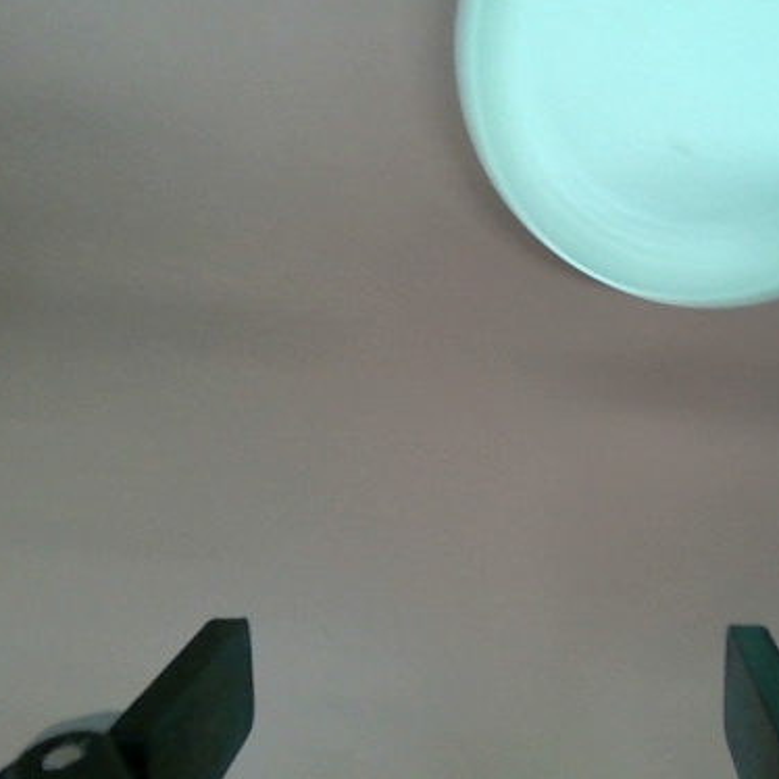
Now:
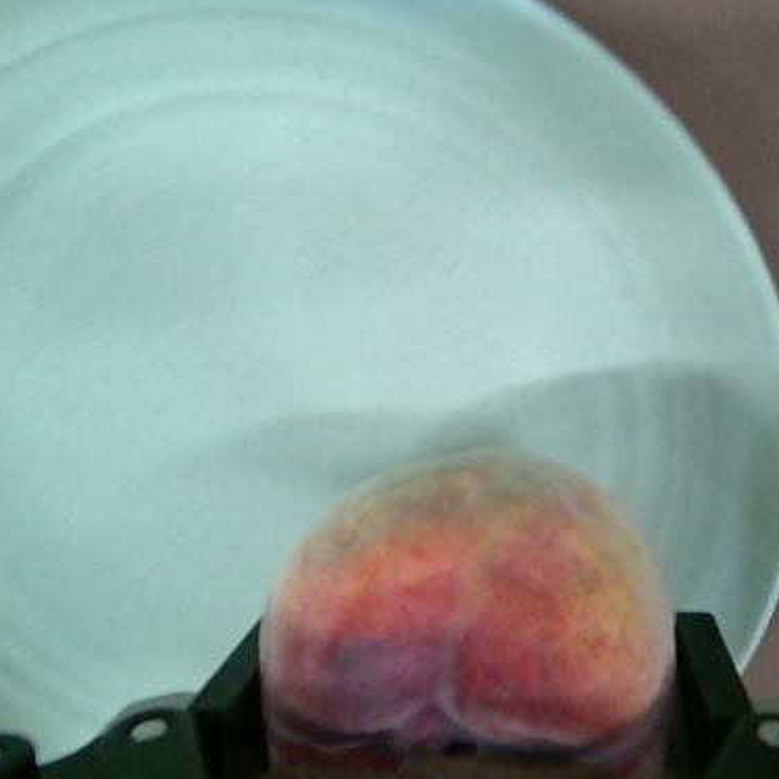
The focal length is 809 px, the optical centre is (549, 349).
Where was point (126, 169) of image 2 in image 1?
out of view
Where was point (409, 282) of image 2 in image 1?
out of view
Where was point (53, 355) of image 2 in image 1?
out of view
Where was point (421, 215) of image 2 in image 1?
out of view
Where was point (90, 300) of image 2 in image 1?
out of view
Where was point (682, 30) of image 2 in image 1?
out of view
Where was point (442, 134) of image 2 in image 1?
out of view
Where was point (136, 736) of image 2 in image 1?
on the gripper
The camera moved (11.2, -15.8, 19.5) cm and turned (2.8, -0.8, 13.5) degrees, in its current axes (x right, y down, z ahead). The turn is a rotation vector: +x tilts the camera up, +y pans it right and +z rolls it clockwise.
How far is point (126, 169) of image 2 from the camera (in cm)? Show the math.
Same point in image 1: out of view, so can't triangulate
Depth by eye ≈ 16.3 cm
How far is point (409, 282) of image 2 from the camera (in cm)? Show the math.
Same point in image 1: out of view, so can't triangulate
Depth by eye ≈ 17.3 cm
